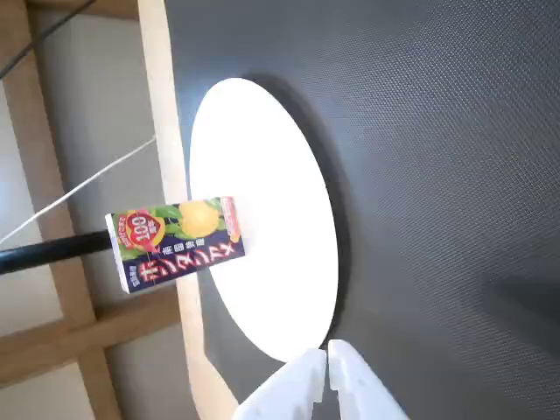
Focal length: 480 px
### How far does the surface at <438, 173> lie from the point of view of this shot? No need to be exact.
It's 15cm away.

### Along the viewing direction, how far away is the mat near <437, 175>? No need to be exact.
Its depth is about 15cm.

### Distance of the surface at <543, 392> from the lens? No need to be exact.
The camera is 13cm from the surface at <543, 392>.

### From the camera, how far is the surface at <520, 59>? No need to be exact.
Its depth is about 11cm.

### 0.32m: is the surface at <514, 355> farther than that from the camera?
no

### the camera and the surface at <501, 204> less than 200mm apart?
yes

